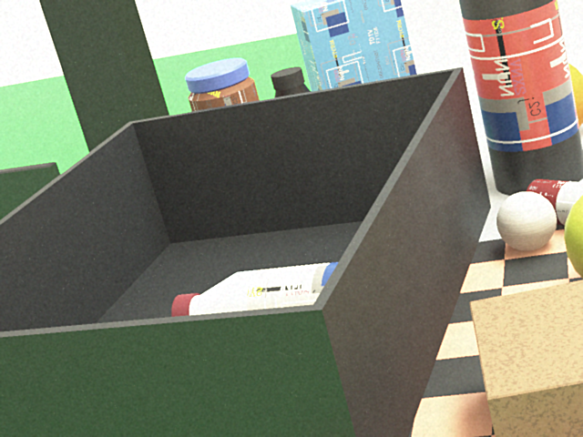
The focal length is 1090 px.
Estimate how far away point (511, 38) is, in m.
0.847
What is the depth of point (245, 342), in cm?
52.9
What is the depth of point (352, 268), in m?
0.554
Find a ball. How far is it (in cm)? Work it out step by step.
Position in the image: (526, 221)
Edge pixels: (496, 221), (556, 221)
Span in the image = 556 − 496 = 60 px
Actual span ≈ 4.1 cm
Depth = focal length × actual span ÷ span in the image = 1090 × 4.1 ÷ 60 = 74.5 cm
